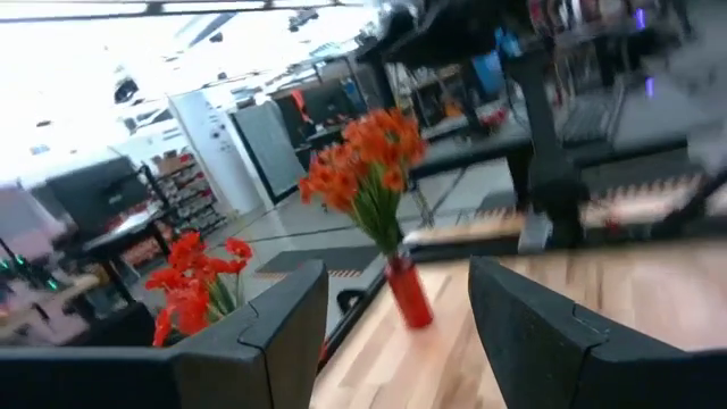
Measured side to side, is the red vase larger than 8 centimeters? Reply YES or NO.
=> NO
Could you tell me how long the red vase is in the real world? Measure in cm.
=> 13.2 centimeters
